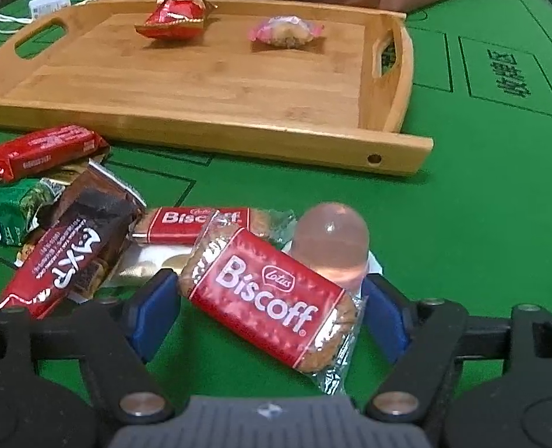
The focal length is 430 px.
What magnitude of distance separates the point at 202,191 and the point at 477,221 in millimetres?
156

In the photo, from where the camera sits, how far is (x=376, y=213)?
23.1 cm

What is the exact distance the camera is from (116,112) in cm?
25.2

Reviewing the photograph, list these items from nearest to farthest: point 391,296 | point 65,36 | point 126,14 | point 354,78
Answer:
point 391,296, point 354,78, point 65,36, point 126,14

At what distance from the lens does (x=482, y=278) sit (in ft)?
0.65

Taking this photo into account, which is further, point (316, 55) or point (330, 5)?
point (330, 5)

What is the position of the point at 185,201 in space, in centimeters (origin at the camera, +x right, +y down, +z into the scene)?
(-5.0, -1.2, 23.5)

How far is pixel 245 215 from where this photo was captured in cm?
21.0

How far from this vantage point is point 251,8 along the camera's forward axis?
41.8 centimetres

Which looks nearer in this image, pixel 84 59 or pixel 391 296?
pixel 391 296

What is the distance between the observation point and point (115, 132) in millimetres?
262

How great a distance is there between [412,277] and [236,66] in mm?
223

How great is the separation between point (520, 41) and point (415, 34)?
15.1 cm

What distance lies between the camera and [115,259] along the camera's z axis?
191 mm

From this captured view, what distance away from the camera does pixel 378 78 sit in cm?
29.3

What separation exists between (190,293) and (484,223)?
16.8 cm

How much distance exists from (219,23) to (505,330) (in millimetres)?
408

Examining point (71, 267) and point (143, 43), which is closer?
point (71, 267)

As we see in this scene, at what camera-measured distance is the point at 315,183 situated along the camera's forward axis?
0.812 feet

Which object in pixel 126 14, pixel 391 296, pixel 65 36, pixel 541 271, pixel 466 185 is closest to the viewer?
pixel 391 296

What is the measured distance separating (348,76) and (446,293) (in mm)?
198

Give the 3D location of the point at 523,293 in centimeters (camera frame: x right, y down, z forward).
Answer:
(12.3, 3.8, 19.0)

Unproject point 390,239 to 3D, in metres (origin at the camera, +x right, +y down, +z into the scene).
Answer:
(0.058, 0.009, 0.217)
